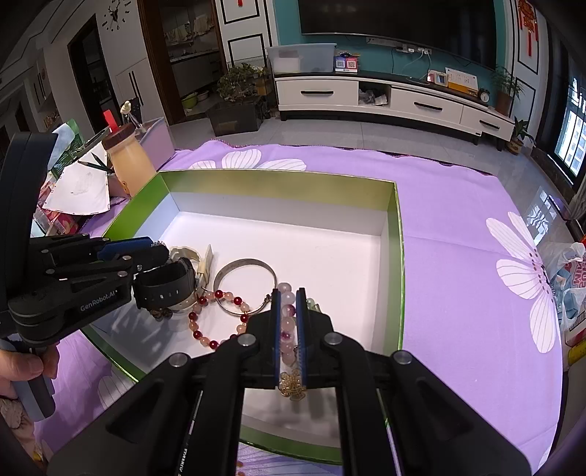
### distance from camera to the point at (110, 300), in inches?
3.7

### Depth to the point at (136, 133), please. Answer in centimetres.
35.8

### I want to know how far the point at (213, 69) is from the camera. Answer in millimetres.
2721

